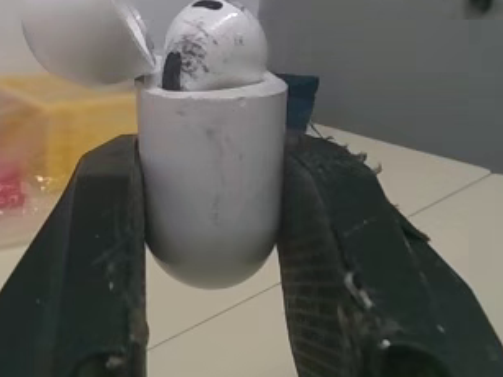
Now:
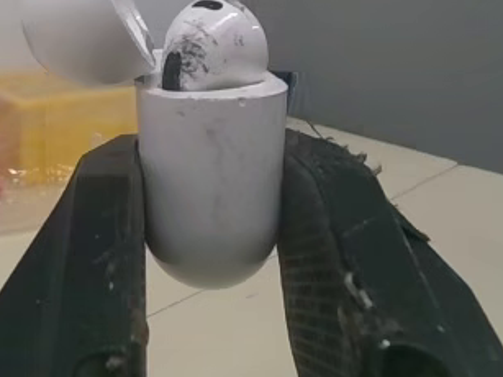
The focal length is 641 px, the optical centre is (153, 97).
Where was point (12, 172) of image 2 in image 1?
[39, 180]
